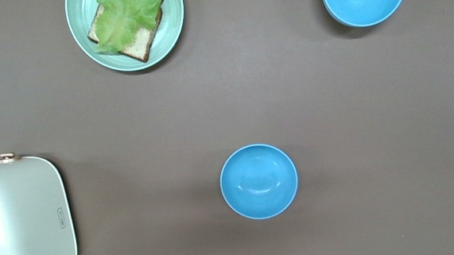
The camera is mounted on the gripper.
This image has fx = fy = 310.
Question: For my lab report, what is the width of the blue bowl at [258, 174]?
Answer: 5.4 in.

